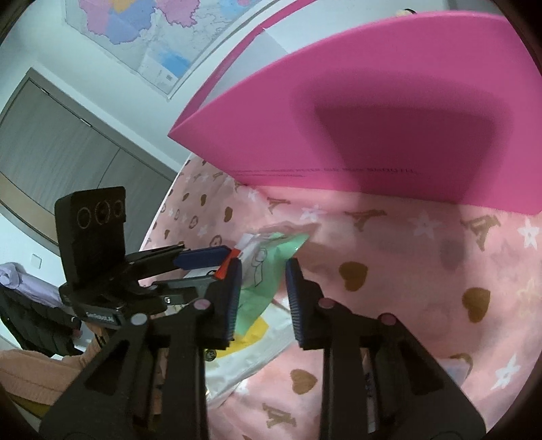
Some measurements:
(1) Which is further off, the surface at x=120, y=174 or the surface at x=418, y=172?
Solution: surface at x=120, y=174
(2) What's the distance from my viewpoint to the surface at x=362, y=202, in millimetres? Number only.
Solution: 142
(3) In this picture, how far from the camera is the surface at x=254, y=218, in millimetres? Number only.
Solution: 218
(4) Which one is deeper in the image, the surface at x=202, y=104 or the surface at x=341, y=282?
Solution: surface at x=202, y=104
